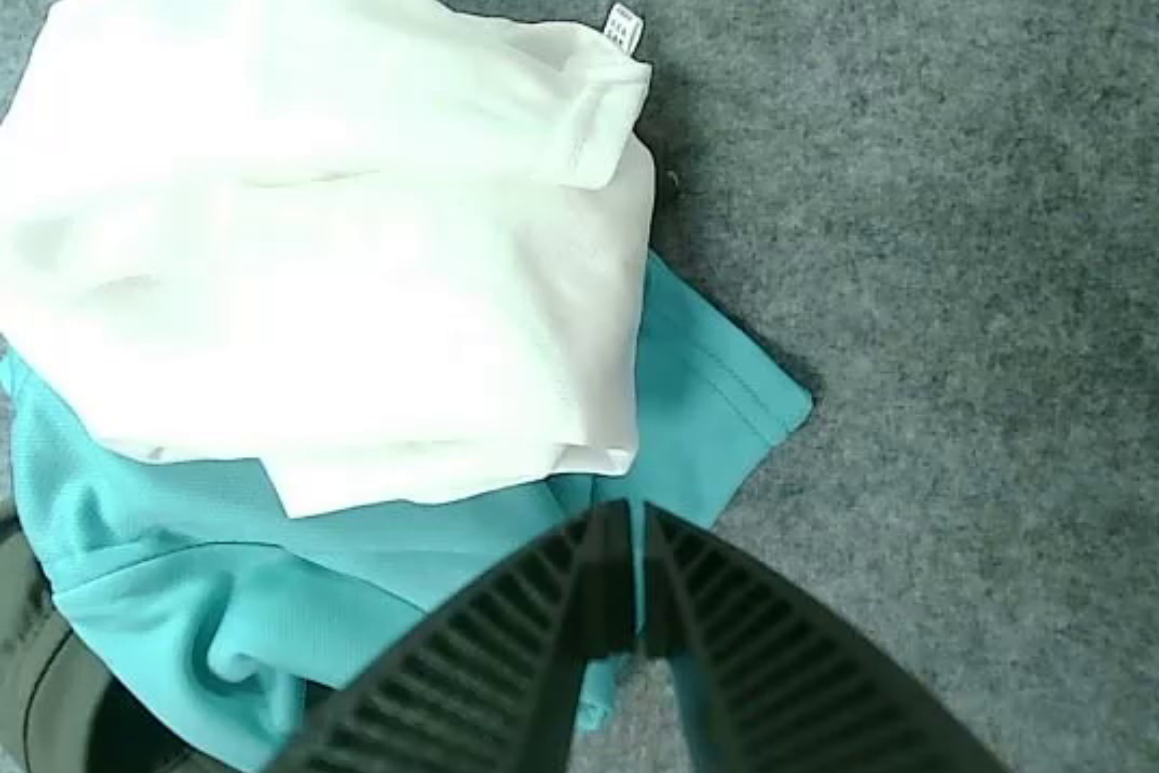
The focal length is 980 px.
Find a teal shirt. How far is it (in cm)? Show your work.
Position in the image: (223, 605)
Opposite edges: (48, 575), (753, 470)
Size in the image = sqrt((753 - 48)**2 + (575 - 470)**2) = 713 px
Actual size ~ 16.8 cm
Depth = focal length * actual size / size in the image = 980 * 16.8 / 713 = 23.1 cm
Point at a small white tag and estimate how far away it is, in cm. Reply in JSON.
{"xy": [626, 26], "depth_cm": 26.1}
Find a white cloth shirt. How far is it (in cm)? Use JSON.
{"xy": [324, 212], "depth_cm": 20.5}
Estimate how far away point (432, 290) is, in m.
0.202
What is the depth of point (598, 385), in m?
0.208
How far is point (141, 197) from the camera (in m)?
0.207
